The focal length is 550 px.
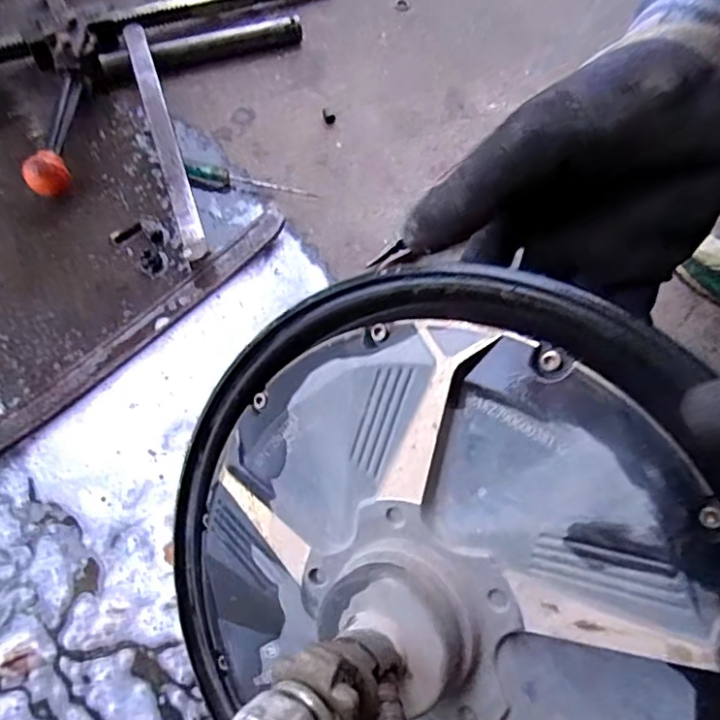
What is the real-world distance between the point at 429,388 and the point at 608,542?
0.242 feet

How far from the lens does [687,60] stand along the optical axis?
19.3cm

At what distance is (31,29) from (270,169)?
8.89 inches

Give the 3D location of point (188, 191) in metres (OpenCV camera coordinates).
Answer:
(-0.137, -0.134, 0.435)

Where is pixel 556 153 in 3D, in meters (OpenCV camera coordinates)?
(0.072, -0.075, 0.201)

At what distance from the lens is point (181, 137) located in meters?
0.475

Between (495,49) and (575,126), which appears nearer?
(575,126)

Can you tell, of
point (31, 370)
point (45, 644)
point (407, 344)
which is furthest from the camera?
point (31, 370)

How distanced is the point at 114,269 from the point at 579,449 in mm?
363

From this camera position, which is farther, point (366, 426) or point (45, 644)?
point (45, 644)

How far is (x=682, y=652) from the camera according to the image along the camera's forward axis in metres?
0.158

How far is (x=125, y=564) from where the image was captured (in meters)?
0.335

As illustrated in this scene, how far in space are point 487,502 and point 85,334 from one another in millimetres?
322

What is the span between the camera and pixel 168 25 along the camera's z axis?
516 mm

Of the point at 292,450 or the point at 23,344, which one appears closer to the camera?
the point at 292,450

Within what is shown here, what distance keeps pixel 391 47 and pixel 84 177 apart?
314 millimetres

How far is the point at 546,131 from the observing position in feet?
0.651

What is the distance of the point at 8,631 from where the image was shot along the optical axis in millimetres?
312

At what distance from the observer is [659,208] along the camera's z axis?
9.05 inches

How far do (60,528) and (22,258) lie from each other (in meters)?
0.210

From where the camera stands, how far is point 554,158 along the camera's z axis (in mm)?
202

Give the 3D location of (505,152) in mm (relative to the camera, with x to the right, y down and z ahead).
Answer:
(53, -76, 203)

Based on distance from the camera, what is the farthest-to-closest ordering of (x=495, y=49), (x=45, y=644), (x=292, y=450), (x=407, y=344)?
1. (x=495, y=49)
2. (x=45, y=644)
3. (x=292, y=450)
4. (x=407, y=344)
